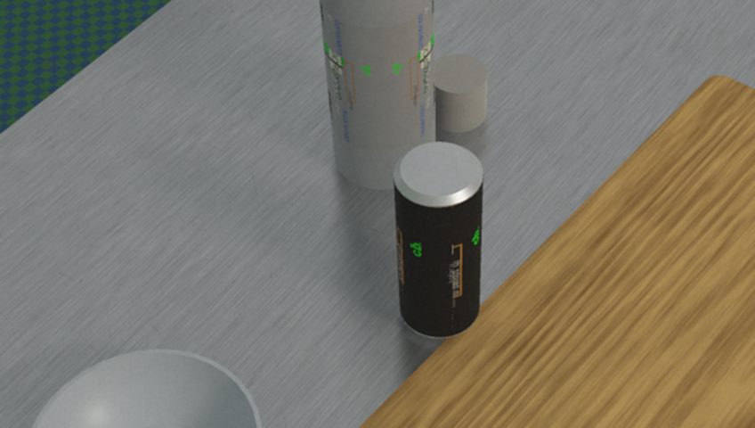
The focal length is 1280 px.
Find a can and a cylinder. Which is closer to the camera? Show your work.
Can: pixel (439, 237), depth ≈ 76.0 cm
Cylinder: pixel (459, 93), depth ≈ 93.9 cm
Compare the depths: 76.0 < 93.9
Closer: can
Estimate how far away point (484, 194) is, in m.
0.92
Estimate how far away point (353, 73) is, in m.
0.85
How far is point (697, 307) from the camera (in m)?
0.85
